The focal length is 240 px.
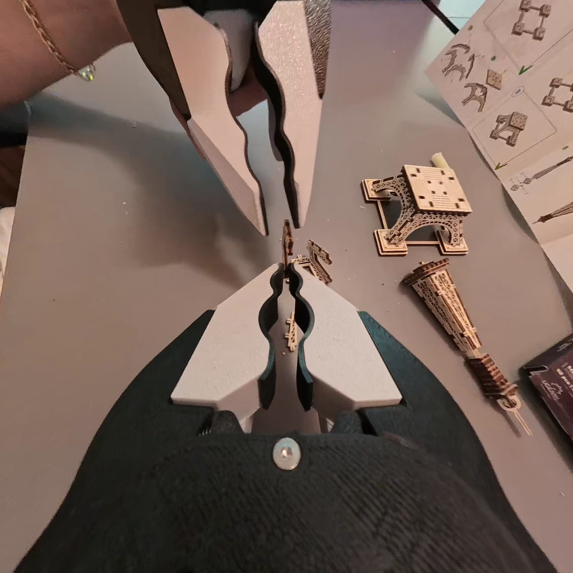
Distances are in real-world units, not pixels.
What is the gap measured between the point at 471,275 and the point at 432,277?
0.206 feet

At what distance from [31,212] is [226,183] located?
175mm

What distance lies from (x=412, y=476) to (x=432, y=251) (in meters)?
0.21

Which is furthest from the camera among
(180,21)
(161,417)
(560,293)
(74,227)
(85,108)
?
(85,108)

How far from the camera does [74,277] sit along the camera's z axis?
6.69 inches

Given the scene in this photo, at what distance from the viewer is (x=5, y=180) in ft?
2.24

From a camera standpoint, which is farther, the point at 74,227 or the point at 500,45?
the point at 500,45

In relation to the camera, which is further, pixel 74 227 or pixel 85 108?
pixel 85 108

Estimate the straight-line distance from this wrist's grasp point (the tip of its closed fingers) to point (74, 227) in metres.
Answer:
0.17

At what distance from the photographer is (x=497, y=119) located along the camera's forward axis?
267mm

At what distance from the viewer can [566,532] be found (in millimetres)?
144

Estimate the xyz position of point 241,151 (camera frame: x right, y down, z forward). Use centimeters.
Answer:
(-2.3, -6.7, 12.0)

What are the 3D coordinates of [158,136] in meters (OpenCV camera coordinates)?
(-0.124, -0.144, 0.232)

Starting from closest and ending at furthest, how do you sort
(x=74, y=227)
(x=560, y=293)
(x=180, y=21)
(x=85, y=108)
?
(x=180, y=21) < (x=74, y=227) < (x=560, y=293) < (x=85, y=108)

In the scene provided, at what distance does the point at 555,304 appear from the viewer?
208 millimetres

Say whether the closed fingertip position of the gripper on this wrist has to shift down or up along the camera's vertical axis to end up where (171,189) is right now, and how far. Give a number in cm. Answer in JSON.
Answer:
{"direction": "up", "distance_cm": 7.0}

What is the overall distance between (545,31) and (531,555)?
1.329ft

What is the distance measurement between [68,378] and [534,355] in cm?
32.7

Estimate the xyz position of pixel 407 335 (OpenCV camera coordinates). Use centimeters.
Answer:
(9.2, 3.7, 18.2)

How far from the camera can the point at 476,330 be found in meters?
0.17

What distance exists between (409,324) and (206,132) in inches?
7.19

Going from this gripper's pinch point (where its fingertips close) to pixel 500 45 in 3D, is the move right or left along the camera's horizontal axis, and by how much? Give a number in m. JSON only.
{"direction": "right", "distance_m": 0.224}

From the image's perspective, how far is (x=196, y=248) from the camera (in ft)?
0.62

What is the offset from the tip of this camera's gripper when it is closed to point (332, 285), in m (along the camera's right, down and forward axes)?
(0.036, 0.014, 0.039)

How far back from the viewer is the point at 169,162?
22.1 centimetres

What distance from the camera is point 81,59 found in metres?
0.17

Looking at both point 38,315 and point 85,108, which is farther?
point 85,108
